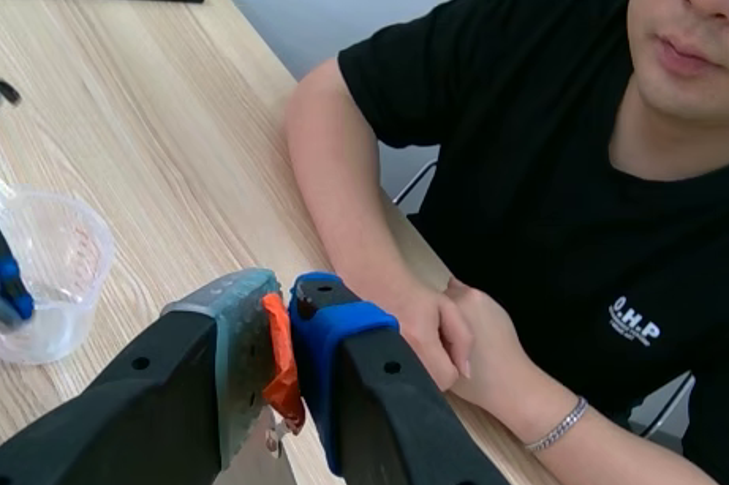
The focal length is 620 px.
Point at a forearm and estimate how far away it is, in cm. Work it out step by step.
Pixel: (329, 138)
Opposite edges: (302, 192), (379, 166)
Size in the image = √((379 - 302)² + (192 - 166)²) = 81 px
Real size ≈ 7.8 cm
Distance = focal length · real size / size in the image = 620 · 7.8 / 81 = 59.7 cm
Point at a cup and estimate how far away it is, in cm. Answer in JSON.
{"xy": [59, 237], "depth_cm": 41.9}
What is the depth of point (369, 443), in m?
0.088
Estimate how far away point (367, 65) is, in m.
0.618
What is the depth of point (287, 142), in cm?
67.1
